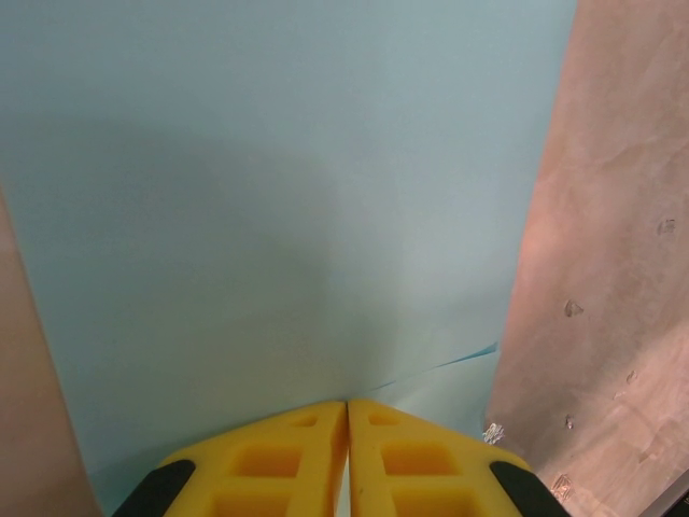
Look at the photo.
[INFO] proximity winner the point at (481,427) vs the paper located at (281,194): the paper located at (281,194)
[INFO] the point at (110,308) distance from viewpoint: 2.3in
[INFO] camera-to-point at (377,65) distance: 2.7in
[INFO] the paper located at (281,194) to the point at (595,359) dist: 5.7in
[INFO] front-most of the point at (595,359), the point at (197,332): the point at (197,332)
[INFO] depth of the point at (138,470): 2.7in
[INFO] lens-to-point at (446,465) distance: 2.6in
